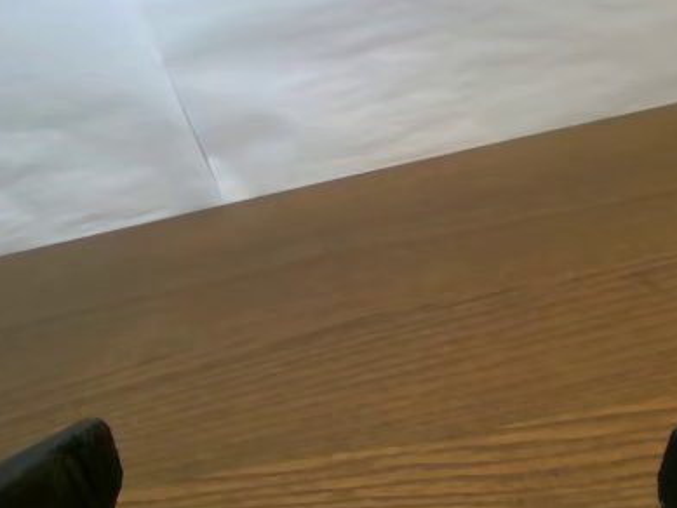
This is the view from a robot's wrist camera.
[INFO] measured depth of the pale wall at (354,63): 586 mm.
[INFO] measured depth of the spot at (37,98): 631 mm.
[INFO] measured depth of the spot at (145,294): 550 mm.
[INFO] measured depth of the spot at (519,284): 403 mm.
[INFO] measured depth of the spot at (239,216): 641 mm.
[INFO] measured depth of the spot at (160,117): 632 mm.
